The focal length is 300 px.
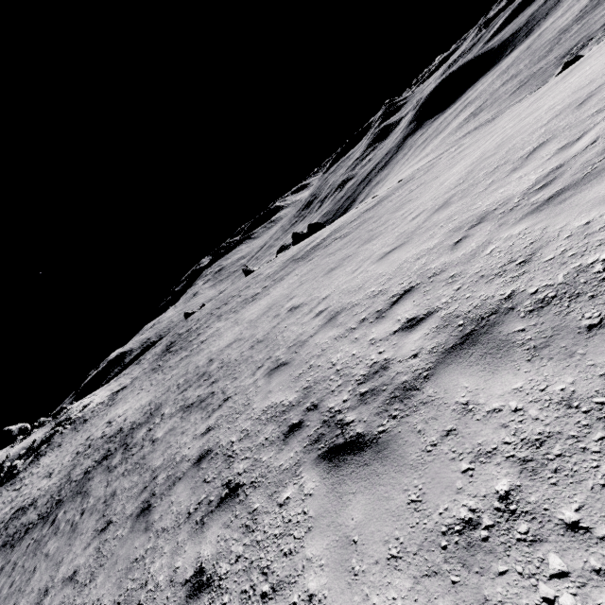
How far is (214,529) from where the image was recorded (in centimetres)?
405

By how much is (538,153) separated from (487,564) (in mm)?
6770

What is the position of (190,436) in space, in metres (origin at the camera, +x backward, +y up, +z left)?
(-8.24, -3.64, 3.05)

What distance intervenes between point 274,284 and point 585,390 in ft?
65.0

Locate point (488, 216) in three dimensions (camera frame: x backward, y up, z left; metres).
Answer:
(-5.15, 1.47, -3.16)

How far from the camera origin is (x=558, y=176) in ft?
14.4

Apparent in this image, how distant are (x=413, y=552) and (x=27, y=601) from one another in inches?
444

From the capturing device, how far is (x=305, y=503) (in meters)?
3.10

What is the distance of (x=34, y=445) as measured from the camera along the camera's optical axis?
3953cm

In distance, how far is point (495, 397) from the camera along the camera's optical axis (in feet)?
7.64

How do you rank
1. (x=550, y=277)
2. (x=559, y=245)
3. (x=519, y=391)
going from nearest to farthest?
(x=519, y=391) < (x=550, y=277) < (x=559, y=245)

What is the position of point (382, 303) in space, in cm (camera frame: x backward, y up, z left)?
(-555, -3, -146)

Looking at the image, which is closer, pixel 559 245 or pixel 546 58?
pixel 559 245

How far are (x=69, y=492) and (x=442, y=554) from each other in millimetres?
19544

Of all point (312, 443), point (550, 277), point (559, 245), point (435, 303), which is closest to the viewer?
point (550, 277)

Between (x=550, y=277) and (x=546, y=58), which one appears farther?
(x=546, y=58)

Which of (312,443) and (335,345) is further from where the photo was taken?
(335,345)

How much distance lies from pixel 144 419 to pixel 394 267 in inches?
615

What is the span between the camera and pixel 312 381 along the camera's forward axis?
17.0 ft

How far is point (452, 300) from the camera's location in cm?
389

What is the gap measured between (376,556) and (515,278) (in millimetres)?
2871

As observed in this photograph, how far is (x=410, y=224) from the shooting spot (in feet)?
28.7

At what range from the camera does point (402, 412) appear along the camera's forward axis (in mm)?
3010
